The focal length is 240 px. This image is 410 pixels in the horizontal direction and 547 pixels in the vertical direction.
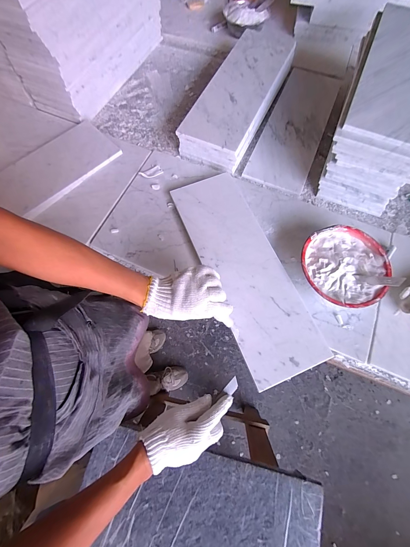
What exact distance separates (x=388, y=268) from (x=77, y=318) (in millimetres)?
584

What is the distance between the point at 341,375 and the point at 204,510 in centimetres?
96.2

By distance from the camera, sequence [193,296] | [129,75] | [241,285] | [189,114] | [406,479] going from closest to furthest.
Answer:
[193,296]
[241,285]
[189,114]
[129,75]
[406,479]

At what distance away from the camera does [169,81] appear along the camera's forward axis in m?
0.753

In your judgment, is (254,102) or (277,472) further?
(254,102)

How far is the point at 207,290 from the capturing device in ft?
1.248

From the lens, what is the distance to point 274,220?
0.558m

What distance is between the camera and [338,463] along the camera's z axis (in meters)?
1.064

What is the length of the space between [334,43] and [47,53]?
34.23 inches

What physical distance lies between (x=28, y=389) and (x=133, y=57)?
3.062ft

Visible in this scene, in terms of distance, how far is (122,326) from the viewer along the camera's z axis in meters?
0.545

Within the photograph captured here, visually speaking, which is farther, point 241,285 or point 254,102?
point 254,102

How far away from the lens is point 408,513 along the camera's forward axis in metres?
1.023

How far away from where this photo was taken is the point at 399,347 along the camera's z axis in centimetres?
46.3

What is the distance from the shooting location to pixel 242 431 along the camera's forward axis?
3.630ft

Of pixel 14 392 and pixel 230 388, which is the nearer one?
pixel 14 392

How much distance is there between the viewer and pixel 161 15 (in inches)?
30.65

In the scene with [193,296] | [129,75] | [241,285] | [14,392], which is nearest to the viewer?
[14,392]

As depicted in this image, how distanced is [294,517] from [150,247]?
2.118 ft

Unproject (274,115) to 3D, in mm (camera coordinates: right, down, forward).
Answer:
(197, -444, 670)

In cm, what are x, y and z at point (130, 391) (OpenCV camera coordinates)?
(-17.3, 27.6, 55.7)

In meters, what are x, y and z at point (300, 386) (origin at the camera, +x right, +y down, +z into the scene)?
(0.468, 0.554, 1.164)

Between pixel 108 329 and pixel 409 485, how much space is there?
148.9 cm
